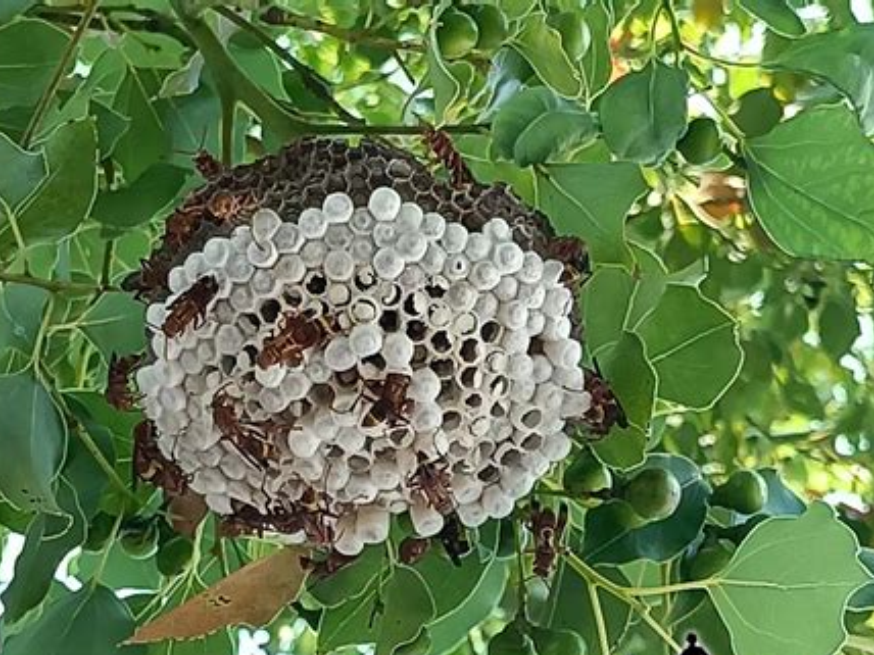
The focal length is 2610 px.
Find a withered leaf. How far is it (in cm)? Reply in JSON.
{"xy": [231, 600], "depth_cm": 73.9}
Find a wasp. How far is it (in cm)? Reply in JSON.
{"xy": [246, 433], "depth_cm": 69.0}
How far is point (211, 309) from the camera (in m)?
0.69
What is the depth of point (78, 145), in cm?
74.5
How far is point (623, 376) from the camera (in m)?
0.72
